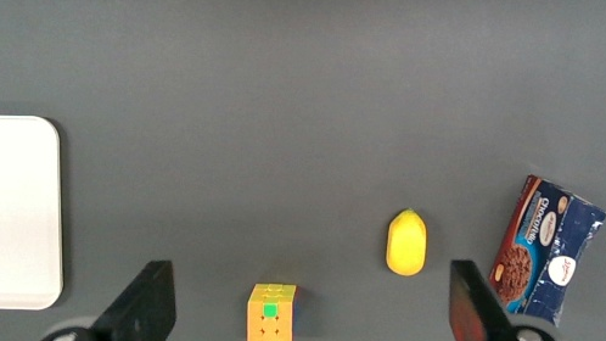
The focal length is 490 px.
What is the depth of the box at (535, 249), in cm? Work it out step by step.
Physical size ~ 8.4 cm
Edges: (505, 236), (575, 267)
Size in pixels = sqrt((575 - 505)**2 + (267 - 236)**2) = 77 px
Depth = focal length * physical size / size in pixels = 490 * 8.4 / 77 = 53.5 cm
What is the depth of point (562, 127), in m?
0.59
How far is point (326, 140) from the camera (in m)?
0.61
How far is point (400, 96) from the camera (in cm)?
59.9
